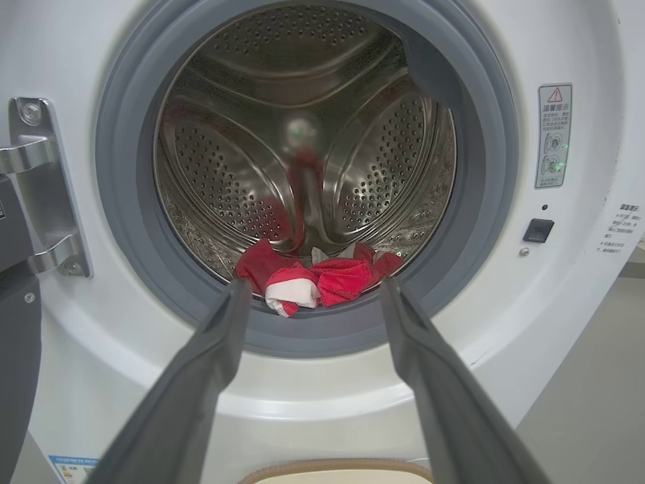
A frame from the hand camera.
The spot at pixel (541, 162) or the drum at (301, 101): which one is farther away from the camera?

I think the drum at (301, 101).

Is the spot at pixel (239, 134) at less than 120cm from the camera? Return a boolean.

true

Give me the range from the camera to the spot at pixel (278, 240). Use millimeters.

About 692mm.

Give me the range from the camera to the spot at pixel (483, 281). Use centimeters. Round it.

I'd estimate 32cm.

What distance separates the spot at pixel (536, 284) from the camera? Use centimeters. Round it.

Approximately 32cm.

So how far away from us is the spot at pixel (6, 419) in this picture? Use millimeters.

I'd say 205mm.

